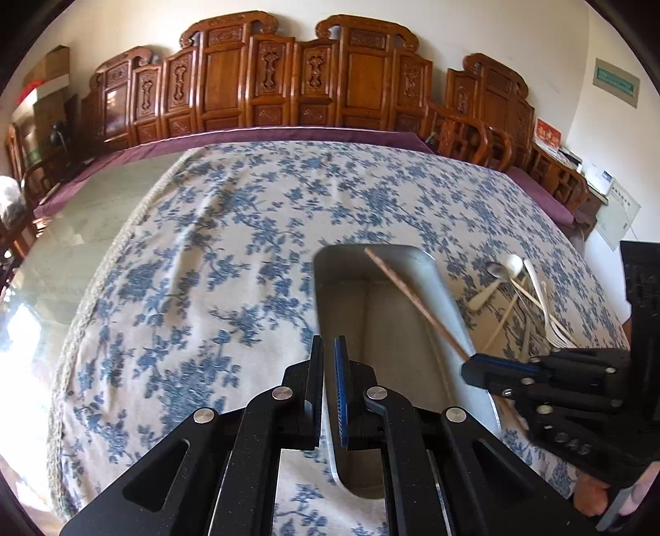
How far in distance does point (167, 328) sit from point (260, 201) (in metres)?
0.242

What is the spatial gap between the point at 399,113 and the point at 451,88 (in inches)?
14.78

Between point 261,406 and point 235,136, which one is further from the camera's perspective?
point 235,136

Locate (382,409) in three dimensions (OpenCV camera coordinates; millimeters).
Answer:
(17, 41, 73)

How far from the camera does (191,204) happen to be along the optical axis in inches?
14.24

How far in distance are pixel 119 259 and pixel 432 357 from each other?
417mm

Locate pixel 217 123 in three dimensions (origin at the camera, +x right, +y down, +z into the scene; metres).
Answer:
(-0.567, -0.790, 1.009)

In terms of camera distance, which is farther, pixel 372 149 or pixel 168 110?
pixel 168 110

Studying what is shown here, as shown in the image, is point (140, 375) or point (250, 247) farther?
point (250, 247)

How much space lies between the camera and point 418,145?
3.255 feet

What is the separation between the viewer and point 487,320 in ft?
0.852

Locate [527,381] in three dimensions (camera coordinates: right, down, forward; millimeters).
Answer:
(112, 57, 103)

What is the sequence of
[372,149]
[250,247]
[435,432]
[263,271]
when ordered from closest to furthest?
1. [435,432]
2. [263,271]
3. [250,247]
4. [372,149]

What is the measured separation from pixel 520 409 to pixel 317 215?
333mm

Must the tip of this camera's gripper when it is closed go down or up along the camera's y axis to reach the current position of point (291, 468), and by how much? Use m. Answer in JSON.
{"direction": "down", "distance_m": 0.107}

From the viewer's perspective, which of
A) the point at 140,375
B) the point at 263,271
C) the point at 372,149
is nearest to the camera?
the point at 140,375

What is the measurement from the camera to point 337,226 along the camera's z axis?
34.5 cm

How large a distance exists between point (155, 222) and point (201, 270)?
0.161m

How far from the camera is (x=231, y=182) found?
408mm

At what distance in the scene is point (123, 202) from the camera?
1.207 ft

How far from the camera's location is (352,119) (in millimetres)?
1073

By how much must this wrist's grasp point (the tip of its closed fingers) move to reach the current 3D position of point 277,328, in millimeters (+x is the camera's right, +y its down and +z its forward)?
(-49, 10, 104)

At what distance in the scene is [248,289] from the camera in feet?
0.856

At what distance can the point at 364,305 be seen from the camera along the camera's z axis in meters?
0.259

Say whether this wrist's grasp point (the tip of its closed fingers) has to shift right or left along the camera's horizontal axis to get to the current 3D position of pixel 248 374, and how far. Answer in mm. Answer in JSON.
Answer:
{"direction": "left", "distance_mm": 70}

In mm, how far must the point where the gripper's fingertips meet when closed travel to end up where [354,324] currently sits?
116

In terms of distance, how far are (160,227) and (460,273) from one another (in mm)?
438
